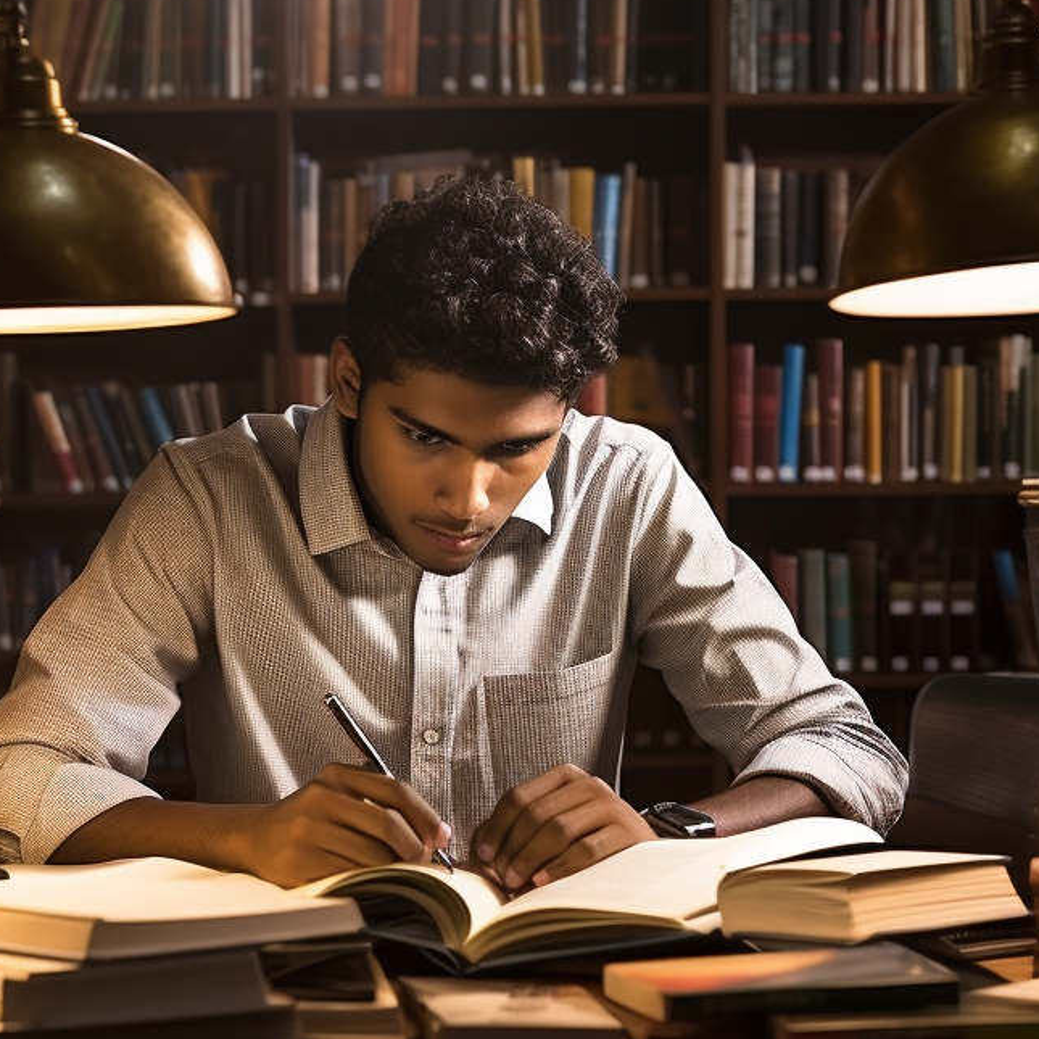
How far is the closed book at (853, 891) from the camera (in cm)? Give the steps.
Endpoints: (720, 916), (1012, 881)
Actual span ≈ 17.7 cm
Apparent span = √((1012 - 720)² + (916 - 881)²) = 294 px
Focal length ≈ 1740 px
Distance = focal length × actual span / apparent span = 1740 × 17.7 / 294 = 104.8 cm
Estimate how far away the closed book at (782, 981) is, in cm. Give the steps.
Endpoints: (604, 990), (953, 971)
Actual span ≈ 17.7 cm
Apparent span = √((953 - 604)² + (990 - 971)²) = 350 px
Distance = focal length × actual span / apparent span = 1740 × 17.7 / 350 = 88.0 cm
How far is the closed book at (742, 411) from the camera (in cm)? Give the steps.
Endpoints: (740, 342), (740, 482)
Actual span ≈ 26.9 cm
Apparent span = 482 - 342 = 140 px
Distance = focal length × actual span / apparent span = 1740 × 26.9 / 140 = 334.3 cm
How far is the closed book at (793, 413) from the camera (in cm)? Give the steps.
Endpoints: (794, 343), (787, 483)
Actual span ≈ 26.9 cm
Apparent span = √((794 - 787)² + (483 - 343)²) = 140 px
Distance = focal length × actual span / apparent span = 1740 × 26.9 / 140 = 334.3 cm
